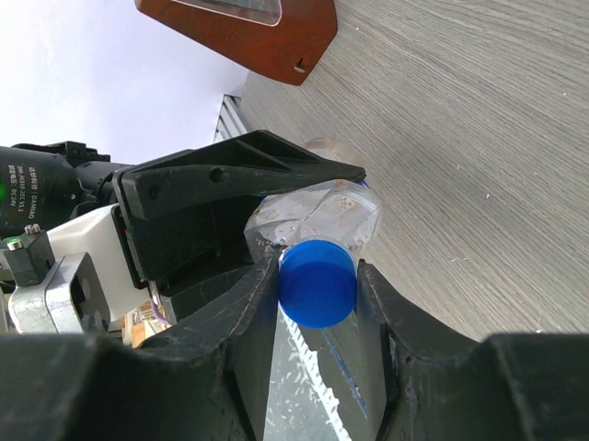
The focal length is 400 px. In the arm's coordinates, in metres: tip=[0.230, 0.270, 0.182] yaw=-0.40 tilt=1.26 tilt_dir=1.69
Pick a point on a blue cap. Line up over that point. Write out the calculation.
Blue cap: at (318, 288)
Where the gripper would land: (554, 263)
Error right in the image: about 0.009 m, after correcting for the viewing angle (in raw pixels, the point is left of the landing spot)
Error up in the image: about -0.008 m
Image right, in the arm's axes = (cos(yaw), sin(yaw)) = (cos(-0.40), sin(-0.40)) = (0.921, -0.389)
Image up, in the arm's axes = (-sin(yaw), cos(yaw)) = (0.389, 0.921)
Move = error right * image right + error up * image up = 0.009 * (0.921, -0.389) + (-0.008) * (0.389, 0.921) = (0.005, -0.011) m
New position = tip + move = (0.230, 0.270) + (0.005, -0.011) = (0.235, 0.259) m
Distance to move = sqrt(0.005^2 + (-0.011)^2) = 0.012 m
Lined up before the move (within 0.02 m)? 0.012 < 0.02, so yes
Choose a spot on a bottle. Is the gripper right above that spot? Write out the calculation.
Bottle: at (318, 220)
Where the gripper would land: (554, 263)
Error right in the image: about -0.053 m
Error up in the image: about 0.023 m
Image right, in the arm's axes = (cos(yaw), sin(yaw)) = (cos(-0.40), sin(-0.40)) = (0.921, -0.389)
Image up, in the arm's axes = (-sin(yaw), cos(yaw)) = (0.389, 0.921)
Move = error right * image right + error up * image up = -0.053 * (0.921, -0.389) + 0.023 * (0.389, 0.921) = (-0.040, 0.042) m
New position = tip + move = (0.230, 0.270) + (-0.040, 0.042) = (0.190, 0.312) m
Distance to move = sqrt((-0.040)^2 + 0.042^2) = 0.058 m
Lined up (within 0.02 m)? 0.058 >= 0.02, so no
